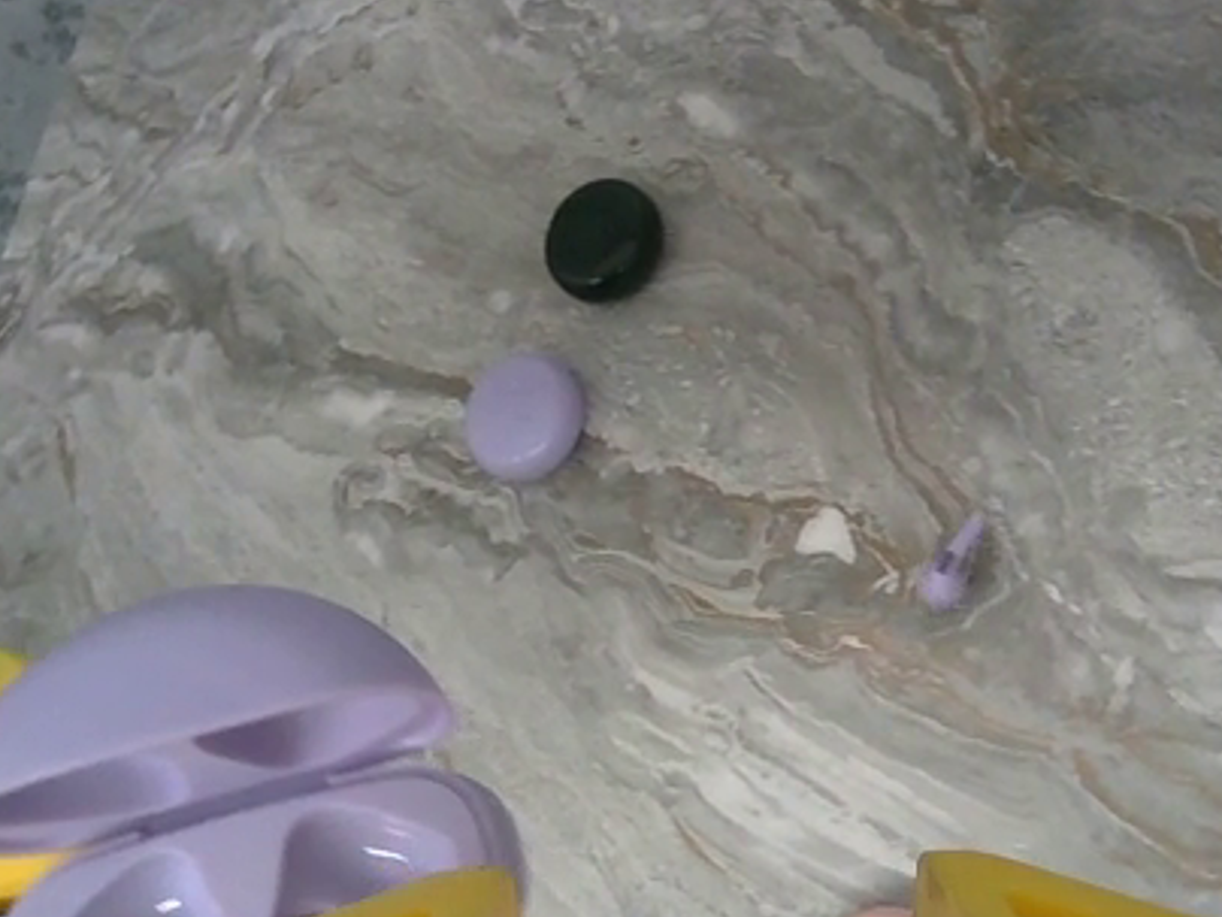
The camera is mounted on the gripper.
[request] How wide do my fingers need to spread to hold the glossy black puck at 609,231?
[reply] Probably around 4.7cm.
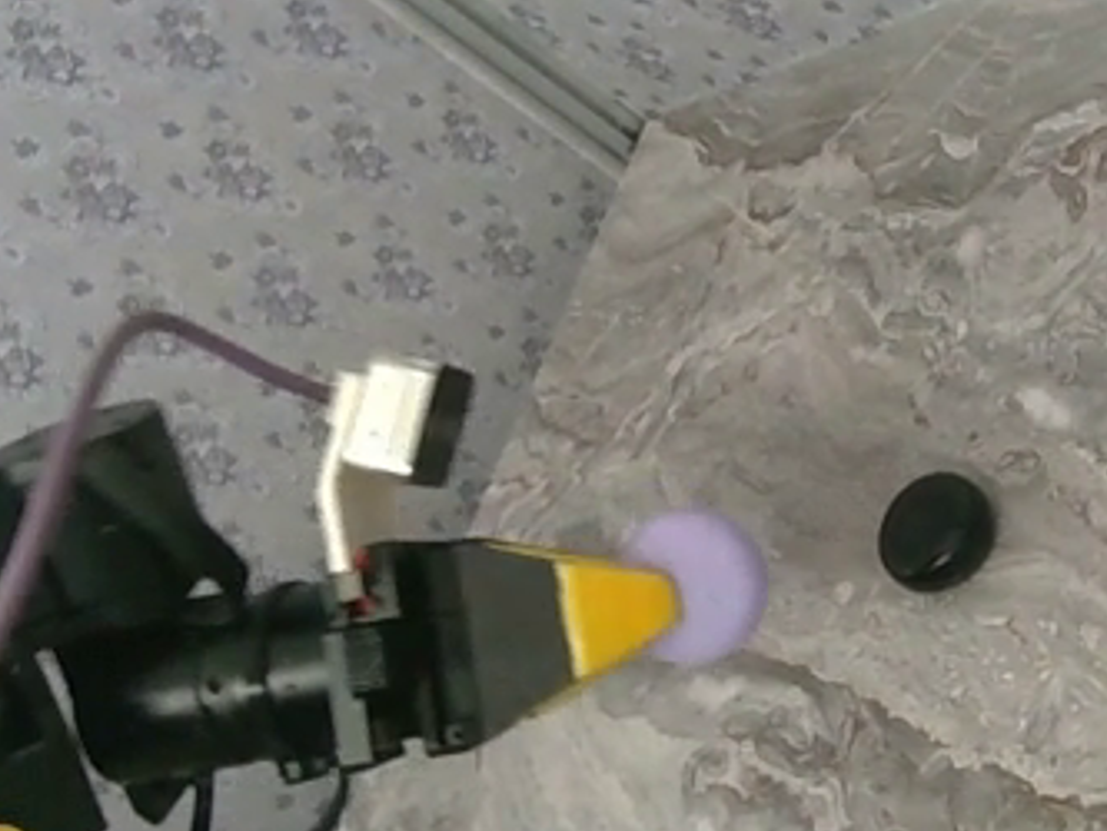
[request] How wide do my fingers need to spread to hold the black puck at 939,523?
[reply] Probably around 4.6cm.
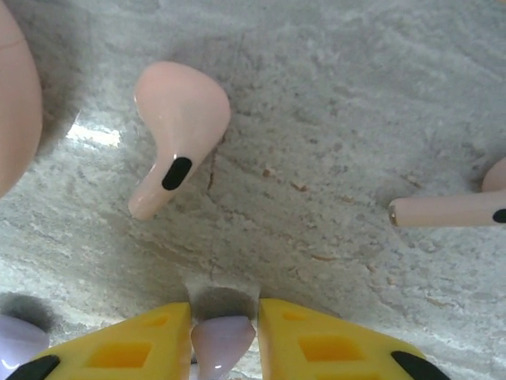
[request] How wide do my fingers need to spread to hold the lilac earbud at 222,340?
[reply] Probably around 1.3cm.
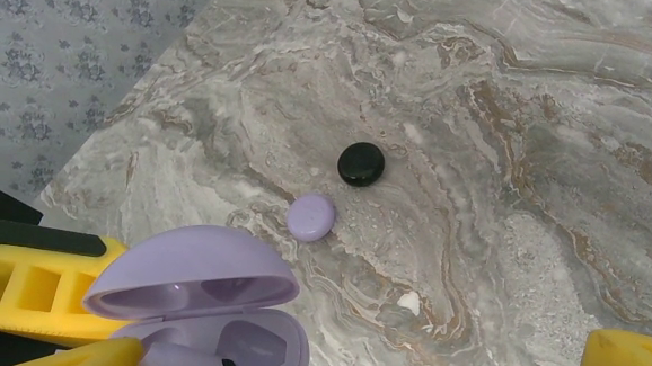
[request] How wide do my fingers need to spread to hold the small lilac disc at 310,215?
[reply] Probably around 4.9cm.
